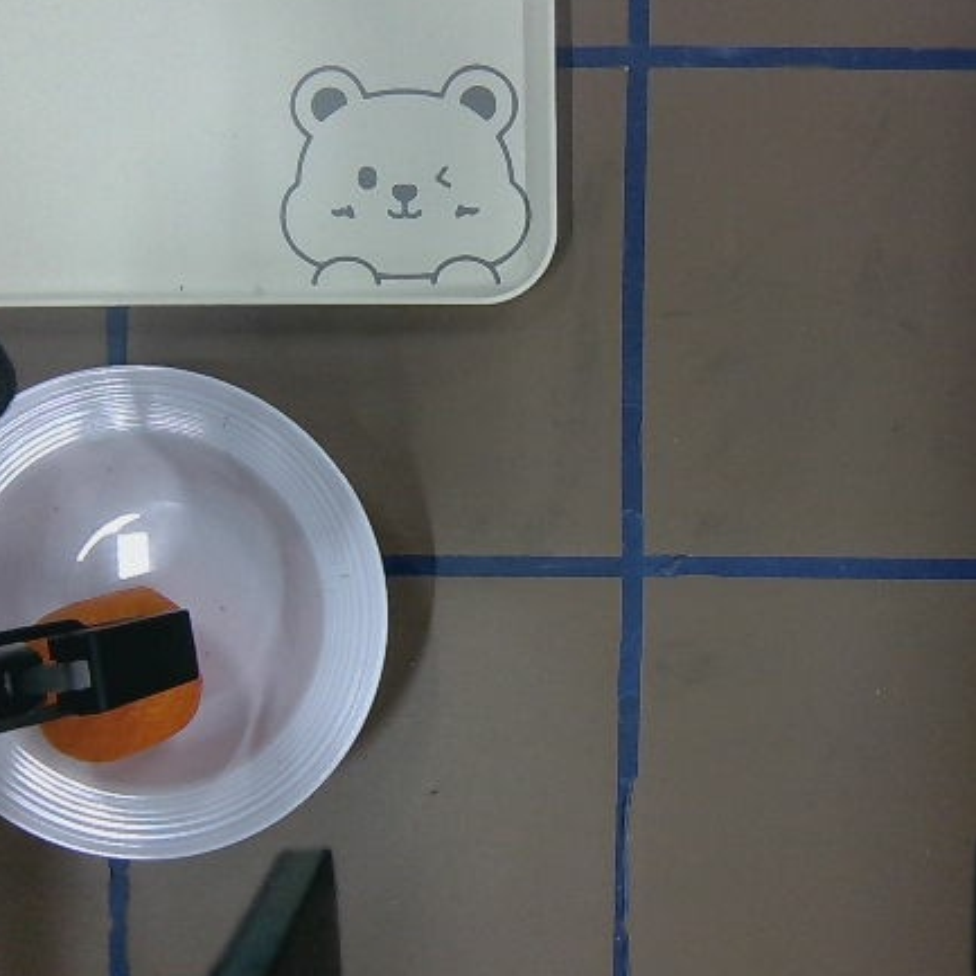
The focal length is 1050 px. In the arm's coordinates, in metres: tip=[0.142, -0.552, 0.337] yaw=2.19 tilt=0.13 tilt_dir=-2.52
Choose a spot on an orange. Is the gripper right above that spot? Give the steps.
Orange: pixel (111, 735)
Going straight down, the gripper lands at: (600, 626)
Error right in the picture ≈ -0.206 m
Error up in the picture ≈ -0.035 m
Picture right, in the arm's axes = (cos(yaw), sin(yaw)) = (cos(2.19), sin(2.19)) = (-0.580, 0.814)
Picture up, in the arm's axes = (-sin(yaw), cos(yaw)) = (-0.814, -0.580)
Move = error right · picture right + error up · picture up = -0.206 · (-0.580, 0.814) + (-0.035) · (-0.814, -0.580) = (0.148, -0.147) m
Goal = tip + move = (0.142, -0.552) + (0.148, -0.147) = (0.290, -0.699) m
Distance to move = √(0.148² + (-0.147)²) = 0.209 m
Lined up (within 0.02 m)? 0.209 ≥ 0.02, so no
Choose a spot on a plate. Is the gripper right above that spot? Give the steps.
Plate: pixel (131, 476)
Going straight down, the gripper lands at: (600, 626)
Error right in the picture ≈ -0.215 m
Error up in the picture ≈ 0.076 m
Picture right, in the arm's axes = (cos(yaw), sin(yaw)) = (cos(2.19), sin(2.19)) = (-0.580, 0.814)
Picture up, in the arm's axes = (-sin(yaw), cos(yaw)) = (-0.814, -0.580)
Move = error right · picture right + error up · picture up = -0.215 · (-0.580, 0.814) + 0.076 · (-0.814, -0.580) = (0.063, -0.219) m
Goal = tip + move = (0.142, -0.552) + (0.063, -0.219) = (0.205, -0.771) m
Distance to move = √(0.063² + (-0.219)²) = 0.228 m
Lined up (within 0.02 m)? 0.228 ≥ 0.02, so no
